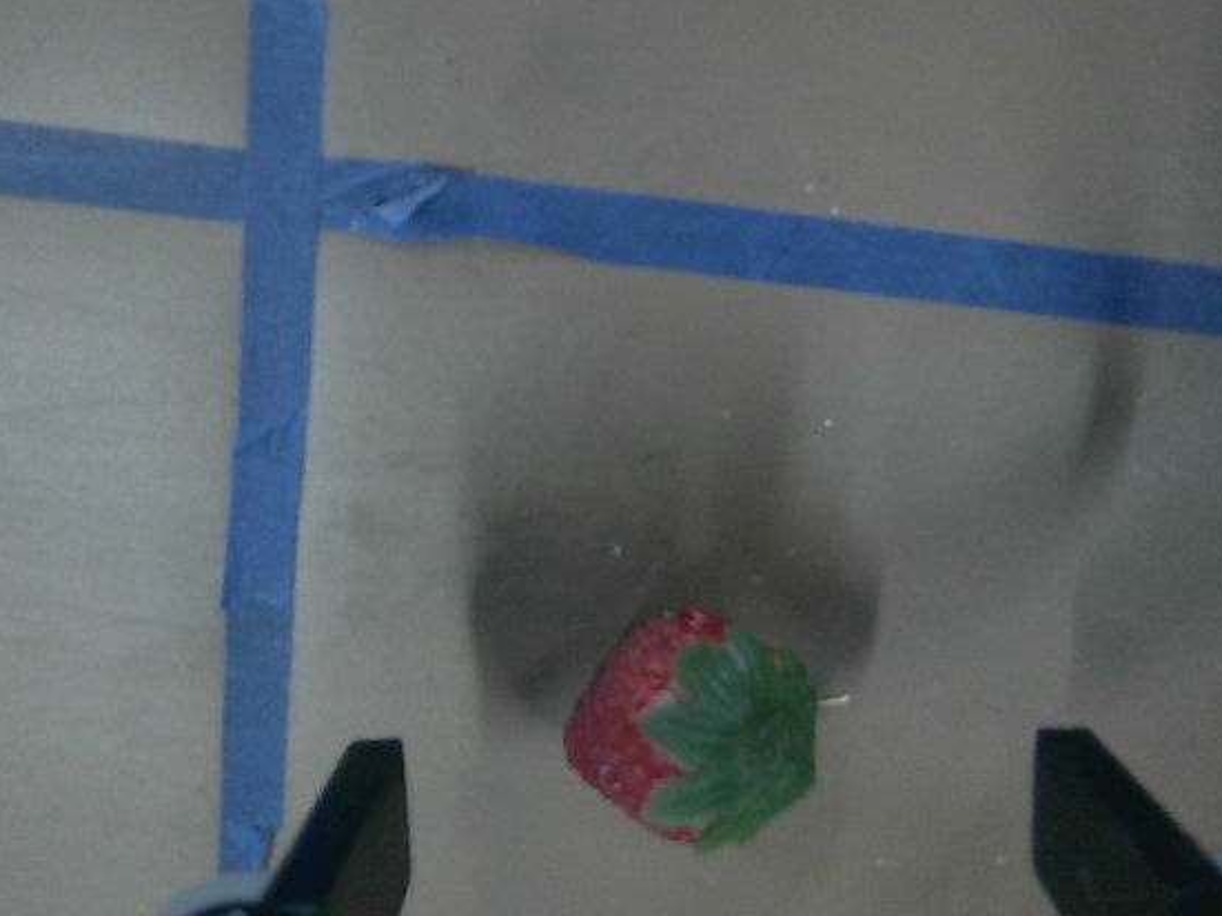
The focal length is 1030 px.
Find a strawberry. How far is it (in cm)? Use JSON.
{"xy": [688, 733], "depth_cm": 13.5}
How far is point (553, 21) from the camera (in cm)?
13.6
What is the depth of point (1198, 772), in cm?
17.1
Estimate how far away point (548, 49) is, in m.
0.137
